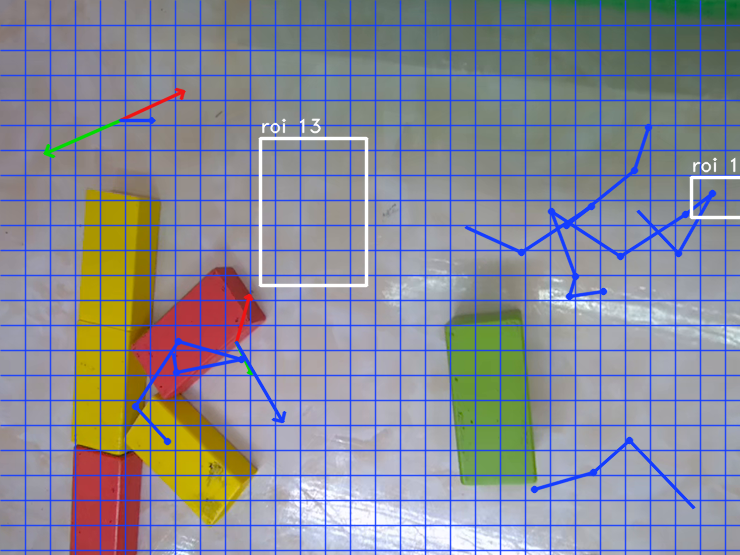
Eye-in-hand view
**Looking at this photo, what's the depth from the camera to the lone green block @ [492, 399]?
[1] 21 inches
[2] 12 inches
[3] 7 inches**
3

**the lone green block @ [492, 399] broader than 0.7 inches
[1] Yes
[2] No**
1

